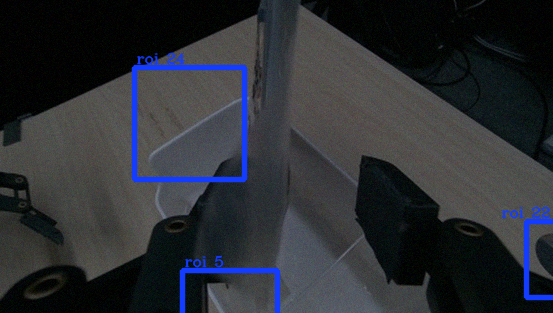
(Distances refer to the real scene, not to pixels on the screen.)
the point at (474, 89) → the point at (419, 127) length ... 4 ft
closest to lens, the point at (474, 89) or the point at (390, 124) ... the point at (390, 124)
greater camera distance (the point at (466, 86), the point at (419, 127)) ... the point at (466, 86)
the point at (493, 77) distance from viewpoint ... 4 ft
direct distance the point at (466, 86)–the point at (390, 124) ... 4 ft
